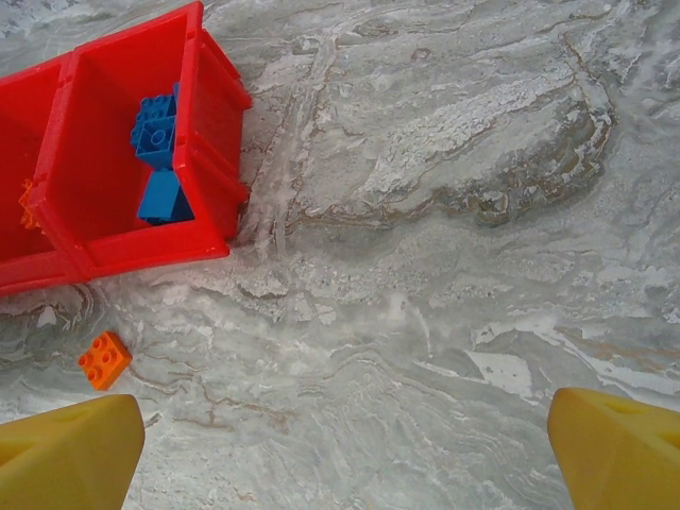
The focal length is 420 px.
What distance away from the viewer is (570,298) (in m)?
0.225

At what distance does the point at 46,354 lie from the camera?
13.32 inches

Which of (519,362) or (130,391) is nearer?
(519,362)

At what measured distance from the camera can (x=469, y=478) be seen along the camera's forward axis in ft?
0.700

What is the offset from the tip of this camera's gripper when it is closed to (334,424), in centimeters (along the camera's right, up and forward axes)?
(-0.5, -6.5, 15.1)

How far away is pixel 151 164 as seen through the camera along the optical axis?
317mm

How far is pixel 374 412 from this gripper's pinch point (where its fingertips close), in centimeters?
15.8

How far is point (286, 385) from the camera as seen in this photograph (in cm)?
26.2

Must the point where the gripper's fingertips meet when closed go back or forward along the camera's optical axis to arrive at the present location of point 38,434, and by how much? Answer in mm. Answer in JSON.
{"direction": "back", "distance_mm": 21}

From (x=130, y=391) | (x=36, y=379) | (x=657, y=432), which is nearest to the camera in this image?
(x=657, y=432)

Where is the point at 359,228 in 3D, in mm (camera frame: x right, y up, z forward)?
(12, 18, 282)

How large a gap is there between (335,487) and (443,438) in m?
0.068

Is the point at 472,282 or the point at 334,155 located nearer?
the point at 472,282

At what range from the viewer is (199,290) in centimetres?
30.9

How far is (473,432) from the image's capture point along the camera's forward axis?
22.0cm

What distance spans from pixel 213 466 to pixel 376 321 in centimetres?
13.9

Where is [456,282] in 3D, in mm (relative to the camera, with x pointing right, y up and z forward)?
(69, -16, 249)

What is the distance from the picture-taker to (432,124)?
28.9 cm

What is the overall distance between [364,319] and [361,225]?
64 mm

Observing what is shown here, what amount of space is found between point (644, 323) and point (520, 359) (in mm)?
64

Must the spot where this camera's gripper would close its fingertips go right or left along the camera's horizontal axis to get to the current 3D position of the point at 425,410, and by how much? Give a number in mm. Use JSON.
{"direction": "right", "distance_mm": 46}

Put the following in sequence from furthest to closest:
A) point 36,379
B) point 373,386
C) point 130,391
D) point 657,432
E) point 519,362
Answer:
point 36,379
point 130,391
point 373,386
point 519,362
point 657,432

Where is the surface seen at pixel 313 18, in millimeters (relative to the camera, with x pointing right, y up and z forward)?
(-24, 210, 365)

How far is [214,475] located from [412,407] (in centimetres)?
13.3

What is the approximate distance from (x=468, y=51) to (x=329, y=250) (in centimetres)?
17.7

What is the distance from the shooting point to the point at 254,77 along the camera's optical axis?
365 millimetres
